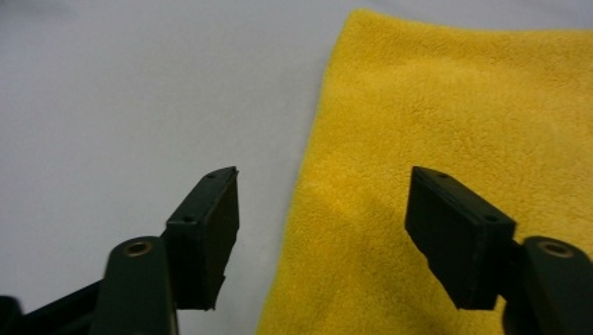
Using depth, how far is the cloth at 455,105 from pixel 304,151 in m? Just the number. 0.081
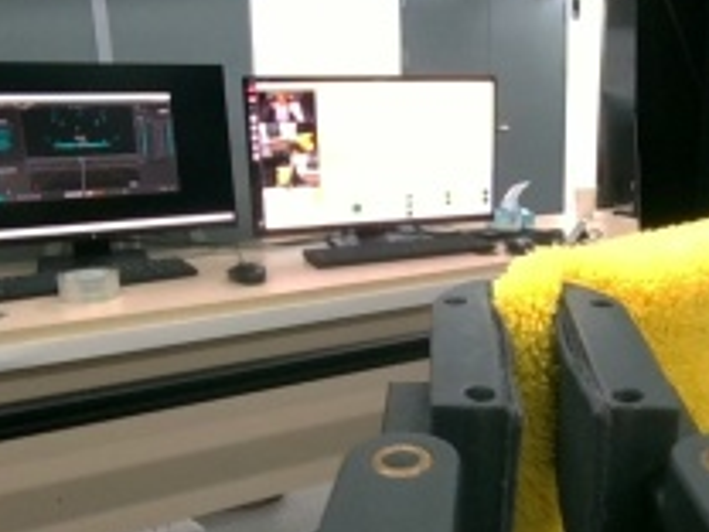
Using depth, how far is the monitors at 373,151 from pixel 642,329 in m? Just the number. 1.686
